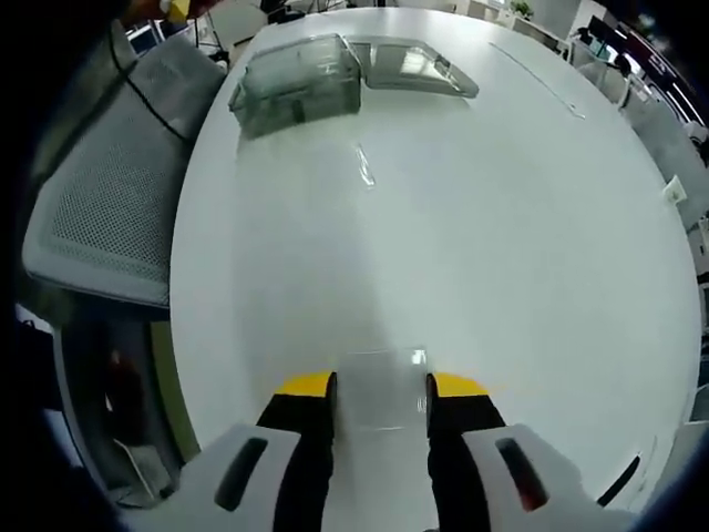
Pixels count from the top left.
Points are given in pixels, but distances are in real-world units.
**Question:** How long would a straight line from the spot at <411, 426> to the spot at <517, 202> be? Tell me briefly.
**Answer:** The distance is about 7.0 inches.

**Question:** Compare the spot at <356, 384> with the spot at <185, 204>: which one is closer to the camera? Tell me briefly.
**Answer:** The spot at <356, 384> is in front.

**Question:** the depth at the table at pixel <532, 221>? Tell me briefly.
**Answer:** Its depth is about 5.9 inches.

